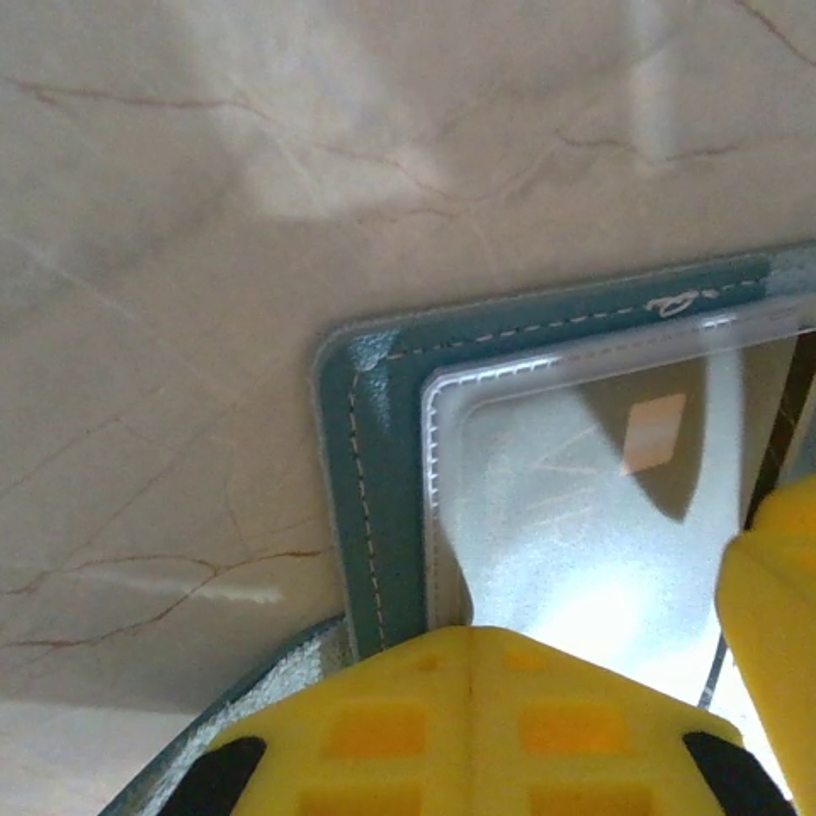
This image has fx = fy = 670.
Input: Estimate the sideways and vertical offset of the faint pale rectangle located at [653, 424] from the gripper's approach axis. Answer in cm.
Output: It's 2.3 cm right and 3.3 cm up.
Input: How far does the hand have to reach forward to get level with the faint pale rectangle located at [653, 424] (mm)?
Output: It's 8 mm.
